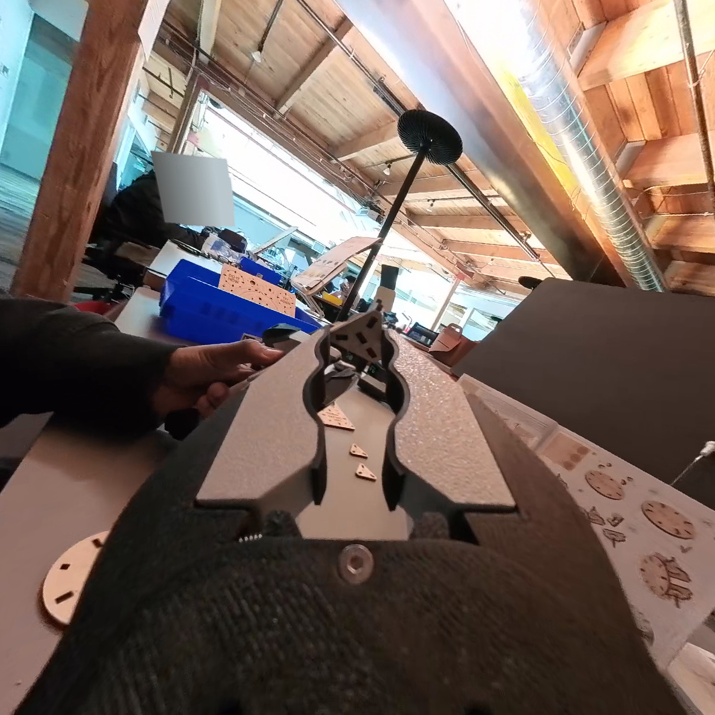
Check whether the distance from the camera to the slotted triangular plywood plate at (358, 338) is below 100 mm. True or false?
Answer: false
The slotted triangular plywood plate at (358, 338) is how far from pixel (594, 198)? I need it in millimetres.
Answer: 3592
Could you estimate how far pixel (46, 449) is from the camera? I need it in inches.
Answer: 8.2
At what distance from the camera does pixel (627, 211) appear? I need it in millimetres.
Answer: 2792
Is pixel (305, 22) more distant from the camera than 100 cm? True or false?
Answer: true
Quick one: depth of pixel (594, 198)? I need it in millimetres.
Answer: 2682
